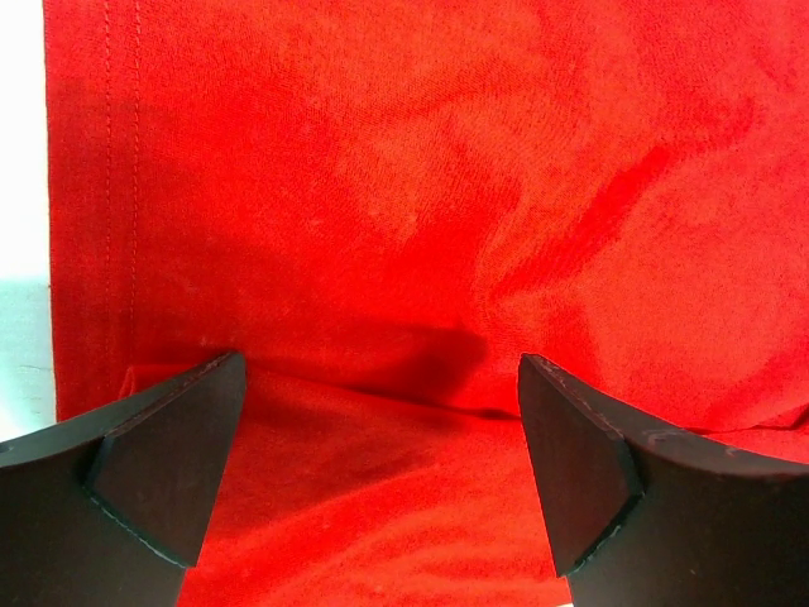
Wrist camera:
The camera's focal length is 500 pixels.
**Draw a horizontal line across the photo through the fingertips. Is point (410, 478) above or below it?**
Below

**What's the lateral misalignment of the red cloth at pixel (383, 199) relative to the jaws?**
Right: 2 mm

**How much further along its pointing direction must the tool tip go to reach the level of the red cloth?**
Around 32 mm

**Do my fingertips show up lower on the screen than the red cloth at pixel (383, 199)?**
Yes

